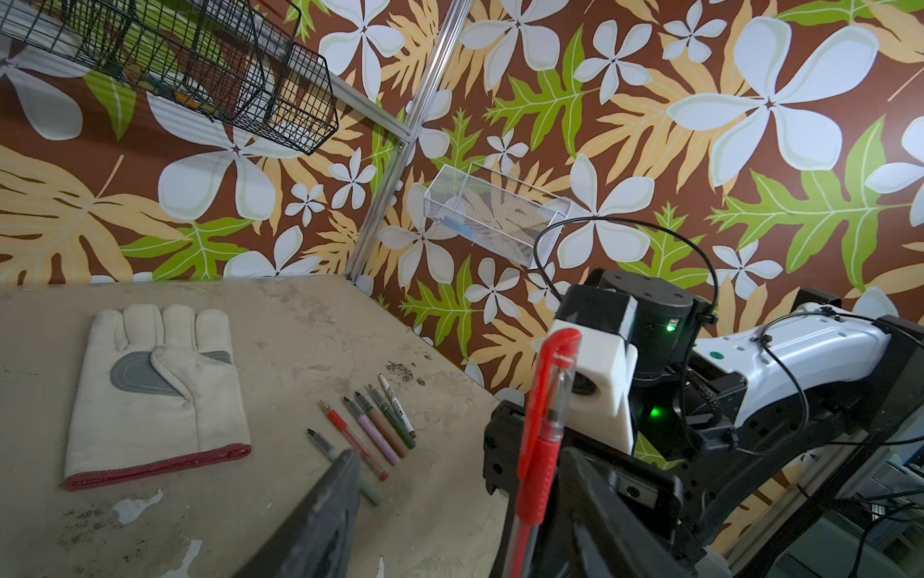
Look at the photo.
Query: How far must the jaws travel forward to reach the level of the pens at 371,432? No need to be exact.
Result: 25 centimetres
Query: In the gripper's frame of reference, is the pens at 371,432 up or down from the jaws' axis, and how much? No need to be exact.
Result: 28 centimetres down
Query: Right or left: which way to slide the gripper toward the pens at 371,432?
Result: left
